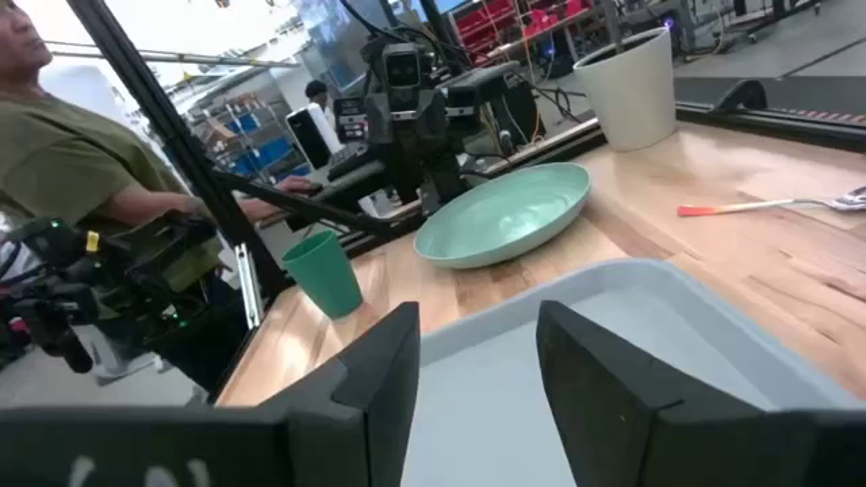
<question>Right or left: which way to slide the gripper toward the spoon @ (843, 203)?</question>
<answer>right</answer>
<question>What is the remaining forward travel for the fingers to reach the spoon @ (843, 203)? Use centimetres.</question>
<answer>24.3 centimetres</answer>
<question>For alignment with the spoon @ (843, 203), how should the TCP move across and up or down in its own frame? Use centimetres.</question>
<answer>right by 31.2 centimetres, down by 3.3 centimetres</answer>
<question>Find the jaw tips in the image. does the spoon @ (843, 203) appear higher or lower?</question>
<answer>higher</answer>
